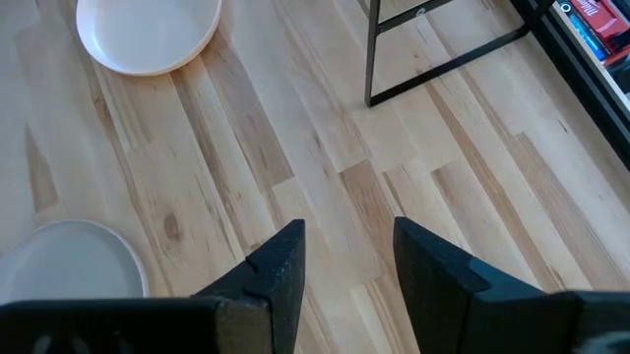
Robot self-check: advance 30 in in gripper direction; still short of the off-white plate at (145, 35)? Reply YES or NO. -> NO
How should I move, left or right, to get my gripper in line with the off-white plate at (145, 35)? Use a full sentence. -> To center on the off-white plate at (145, 35), the arm must translate left.
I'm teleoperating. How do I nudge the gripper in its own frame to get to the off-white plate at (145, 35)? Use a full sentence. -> Using the gripper's own axes, the move from the fingertips to the off-white plate at (145, 35) is 9.4 in left, 3.3 in up and 13.8 in forward.
